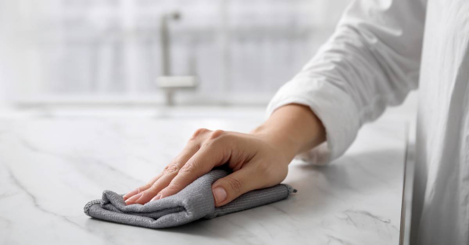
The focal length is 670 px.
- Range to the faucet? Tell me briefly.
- Estimated at 188cm.
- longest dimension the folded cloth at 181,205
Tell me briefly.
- 19cm end to end.
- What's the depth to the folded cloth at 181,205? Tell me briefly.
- Depth: 59cm.
